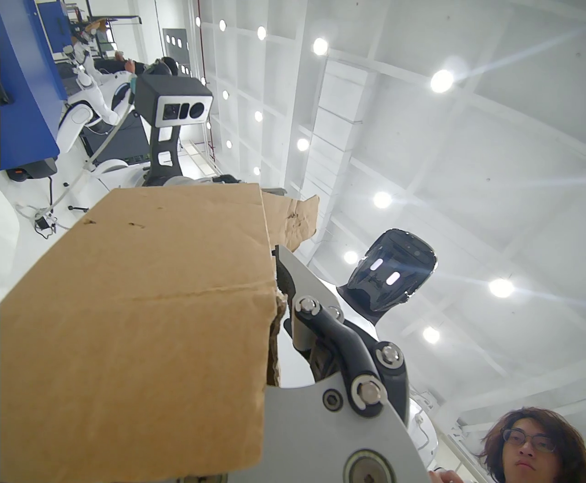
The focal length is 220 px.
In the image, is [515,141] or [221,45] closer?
[515,141]

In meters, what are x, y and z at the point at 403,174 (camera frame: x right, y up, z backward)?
(2.701, 1.664, -4.910)

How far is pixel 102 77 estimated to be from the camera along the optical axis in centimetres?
166.6

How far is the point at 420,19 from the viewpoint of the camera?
348.1 centimetres

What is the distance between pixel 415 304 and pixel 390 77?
17.605 feet

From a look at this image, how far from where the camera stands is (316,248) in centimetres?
713.6

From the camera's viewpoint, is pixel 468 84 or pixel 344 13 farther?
pixel 344 13

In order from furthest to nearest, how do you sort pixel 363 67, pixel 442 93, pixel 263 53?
pixel 263 53, pixel 363 67, pixel 442 93

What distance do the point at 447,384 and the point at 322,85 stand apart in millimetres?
8825

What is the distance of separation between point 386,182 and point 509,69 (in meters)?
2.792

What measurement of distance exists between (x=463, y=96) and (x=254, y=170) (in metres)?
6.375

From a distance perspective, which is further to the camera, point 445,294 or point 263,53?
point 263,53

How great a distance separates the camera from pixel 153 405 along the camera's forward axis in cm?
4.4

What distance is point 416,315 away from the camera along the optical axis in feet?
19.011

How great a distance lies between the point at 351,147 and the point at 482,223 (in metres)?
3.331

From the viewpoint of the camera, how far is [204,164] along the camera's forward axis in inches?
351.25

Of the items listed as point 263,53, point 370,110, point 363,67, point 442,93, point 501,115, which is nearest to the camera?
point 501,115

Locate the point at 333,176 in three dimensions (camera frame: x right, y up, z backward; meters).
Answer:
(1.325, 1.928, -5.956)

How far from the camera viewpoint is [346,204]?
6315 mm

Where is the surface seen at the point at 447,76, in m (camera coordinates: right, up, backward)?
(2.899, 3.053, -3.615)

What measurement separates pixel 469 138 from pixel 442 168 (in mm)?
671

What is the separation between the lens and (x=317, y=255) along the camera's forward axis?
7.253 m

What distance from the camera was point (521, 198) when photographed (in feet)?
11.609
